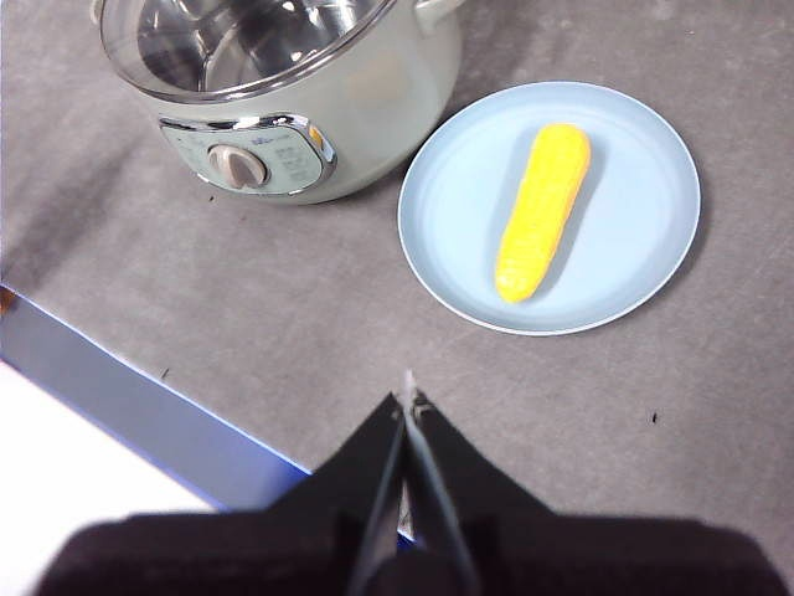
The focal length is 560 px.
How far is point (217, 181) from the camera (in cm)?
42.5
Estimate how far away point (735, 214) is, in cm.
37.2
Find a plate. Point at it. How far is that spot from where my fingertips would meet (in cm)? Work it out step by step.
Where the fingertips would meet: pixel (406, 404), depth ~ 13.4 cm
Plate: pixel (633, 222), depth ~ 38.3 cm
Forward = object depth - fingertip depth = 38.3 - 13.4 = 24.9 cm
Right of the fingertips ~ 15.4 cm
Down from the fingertips ~ -7.6 cm
Straight-line distance = sqrt(forward**2 + right**2 + down**2) = sqrt(24.9**2 + 15.4**2 + (-7.6)**2) = 30.2 cm
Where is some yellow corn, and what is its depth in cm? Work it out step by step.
Pixel: (558, 164)
Opposite edges: (511, 302), (570, 126)
Span in pixels = sqrt((570 - 511)**2 + (302 - 126)**2) = 186 px
True span ~ 12.8 cm
Depth = focal length * true span / span in pixels = 560 * 12.8 / 186 = 38.5 cm
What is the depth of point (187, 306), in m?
0.45
